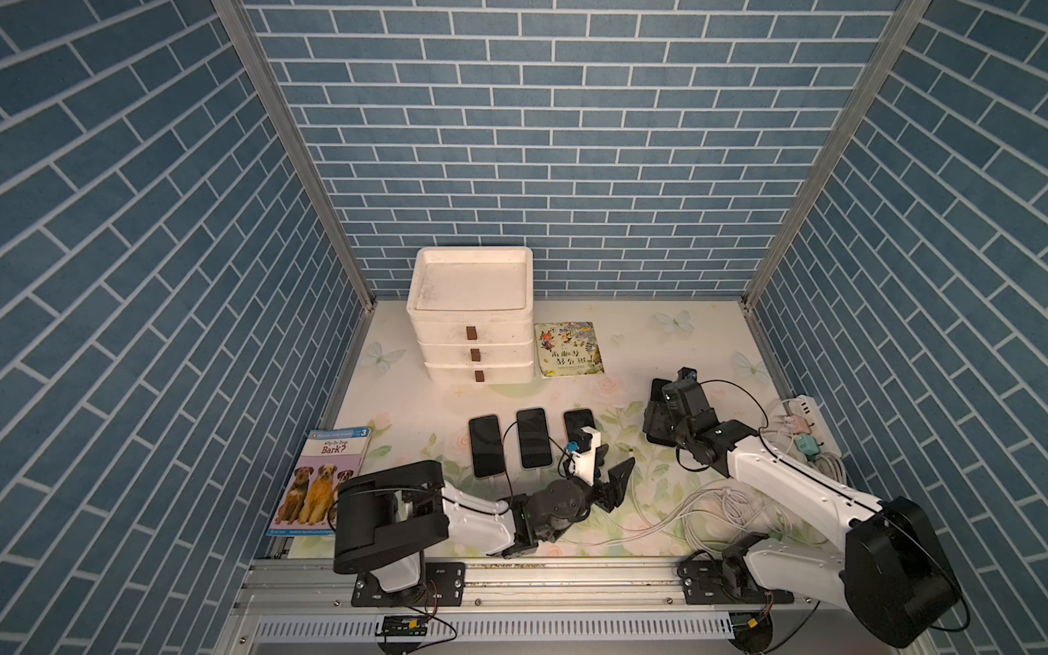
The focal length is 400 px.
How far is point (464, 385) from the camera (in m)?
1.026
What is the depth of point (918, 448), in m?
0.717
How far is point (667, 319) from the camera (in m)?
1.192
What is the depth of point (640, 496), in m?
0.863
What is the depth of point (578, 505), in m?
0.591
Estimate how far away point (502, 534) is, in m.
0.582
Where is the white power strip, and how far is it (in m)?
(806, 407), 0.978 m
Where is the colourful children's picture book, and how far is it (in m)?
(567, 349), 1.107 m
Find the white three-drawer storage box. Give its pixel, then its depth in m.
(470, 310), 0.864 m
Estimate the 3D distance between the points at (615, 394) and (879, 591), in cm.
64.0
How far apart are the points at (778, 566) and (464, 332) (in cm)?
69.2
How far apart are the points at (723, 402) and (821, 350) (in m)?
0.257
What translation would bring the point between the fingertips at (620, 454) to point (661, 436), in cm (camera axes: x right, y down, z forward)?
8.6, -2.6, 3.4
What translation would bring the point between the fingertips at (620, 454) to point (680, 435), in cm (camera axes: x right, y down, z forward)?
9.6, -5.1, -5.3
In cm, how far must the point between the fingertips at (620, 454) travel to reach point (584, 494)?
12.3
